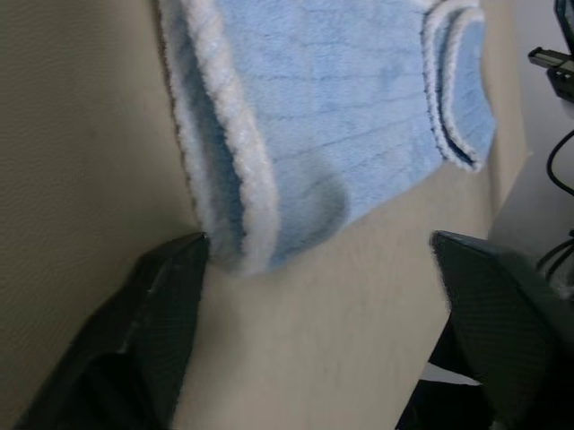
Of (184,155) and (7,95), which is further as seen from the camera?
(184,155)

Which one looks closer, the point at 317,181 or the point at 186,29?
the point at 186,29

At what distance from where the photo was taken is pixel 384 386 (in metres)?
0.18

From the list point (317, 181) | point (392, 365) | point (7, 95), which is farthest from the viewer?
point (392, 365)

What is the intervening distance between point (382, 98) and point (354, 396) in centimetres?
13.4

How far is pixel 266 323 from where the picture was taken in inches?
4.42

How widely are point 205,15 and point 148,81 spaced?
0.067ft

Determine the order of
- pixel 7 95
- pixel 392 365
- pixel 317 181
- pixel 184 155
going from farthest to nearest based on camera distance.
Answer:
pixel 392 365, pixel 317 181, pixel 184 155, pixel 7 95

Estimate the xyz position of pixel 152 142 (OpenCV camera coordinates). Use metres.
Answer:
(-0.032, -0.018, 0.085)

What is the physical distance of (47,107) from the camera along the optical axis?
0.07m

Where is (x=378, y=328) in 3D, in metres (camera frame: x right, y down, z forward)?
(0.045, 0.055, 0.174)

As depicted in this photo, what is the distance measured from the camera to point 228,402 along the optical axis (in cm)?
9.9

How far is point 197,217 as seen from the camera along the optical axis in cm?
9.4

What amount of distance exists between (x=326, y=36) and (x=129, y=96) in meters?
0.07

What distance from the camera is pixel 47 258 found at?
6.9cm

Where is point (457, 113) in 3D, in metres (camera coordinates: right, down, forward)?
(0.107, -0.065, 0.220)

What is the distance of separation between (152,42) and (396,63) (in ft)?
0.42

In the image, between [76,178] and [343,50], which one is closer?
[76,178]

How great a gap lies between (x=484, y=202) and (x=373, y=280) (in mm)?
262

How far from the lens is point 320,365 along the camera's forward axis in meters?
0.14

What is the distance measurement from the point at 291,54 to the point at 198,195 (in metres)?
0.05

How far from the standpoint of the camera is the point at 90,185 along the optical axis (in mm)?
75

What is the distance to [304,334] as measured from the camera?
0.13 meters
